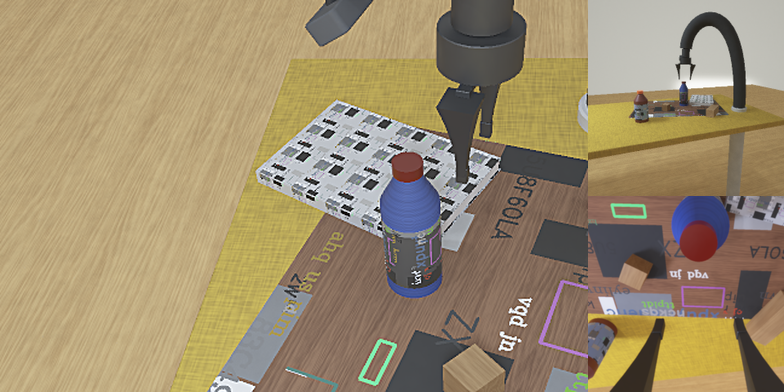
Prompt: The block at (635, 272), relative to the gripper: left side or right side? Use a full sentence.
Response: In the photo, the block at (635, 272) is found to the left of the gripper.

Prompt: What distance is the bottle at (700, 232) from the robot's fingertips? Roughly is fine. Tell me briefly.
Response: The bottle at (700, 232) lies roughly 0.08 m from the fingertips.

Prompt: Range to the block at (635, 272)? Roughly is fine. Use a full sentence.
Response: The distance between the camera and the block at (635, 272) comes out to 0.30 m.

